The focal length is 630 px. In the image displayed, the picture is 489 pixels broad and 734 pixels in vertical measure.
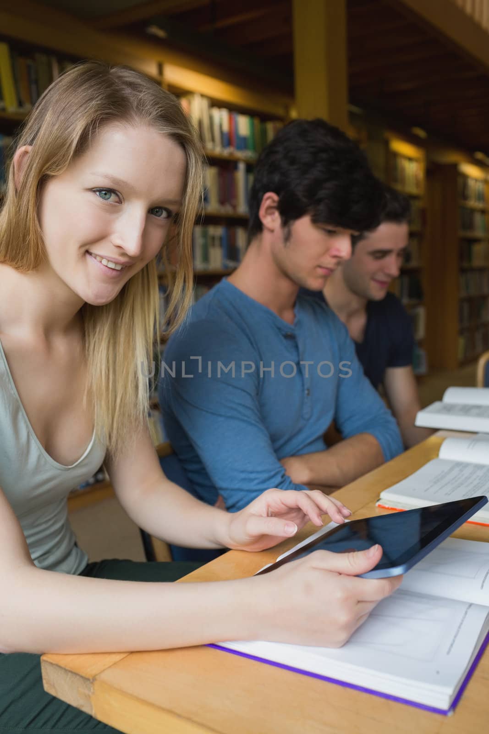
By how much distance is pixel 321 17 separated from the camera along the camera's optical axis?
2559 mm

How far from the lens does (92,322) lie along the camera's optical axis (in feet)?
3.62

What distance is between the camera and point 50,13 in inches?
116

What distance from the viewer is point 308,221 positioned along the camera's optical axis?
150cm

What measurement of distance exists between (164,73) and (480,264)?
18.2 feet

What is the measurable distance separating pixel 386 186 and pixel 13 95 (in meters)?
1.83

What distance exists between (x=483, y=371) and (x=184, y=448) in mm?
1307

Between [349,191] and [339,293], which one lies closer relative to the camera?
[349,191]

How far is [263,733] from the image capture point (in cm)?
49

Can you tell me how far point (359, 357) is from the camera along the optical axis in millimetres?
2068

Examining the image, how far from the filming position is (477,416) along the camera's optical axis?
137 cm

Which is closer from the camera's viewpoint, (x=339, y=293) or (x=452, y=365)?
(x=339, y=293)

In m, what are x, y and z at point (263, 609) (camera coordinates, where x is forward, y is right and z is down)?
(0.61, 0.02, 0.23)

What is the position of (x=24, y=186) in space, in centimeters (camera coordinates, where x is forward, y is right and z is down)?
(87, -31, -25)

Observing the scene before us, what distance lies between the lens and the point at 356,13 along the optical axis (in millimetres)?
3475

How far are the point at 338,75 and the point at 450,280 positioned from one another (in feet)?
15.4

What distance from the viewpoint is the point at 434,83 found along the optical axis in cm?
494

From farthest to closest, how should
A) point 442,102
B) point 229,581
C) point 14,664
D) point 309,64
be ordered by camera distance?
point 442,102
point 309,64
point 14,664
point 229,581

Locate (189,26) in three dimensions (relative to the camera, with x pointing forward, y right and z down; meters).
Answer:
(3.70, -0.32, -2.01)

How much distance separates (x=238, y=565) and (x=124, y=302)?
0.51 metres

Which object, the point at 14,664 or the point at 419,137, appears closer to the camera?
the point at 14,664

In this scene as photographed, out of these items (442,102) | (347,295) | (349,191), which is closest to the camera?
(349,191)

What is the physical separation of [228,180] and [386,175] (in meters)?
2.26
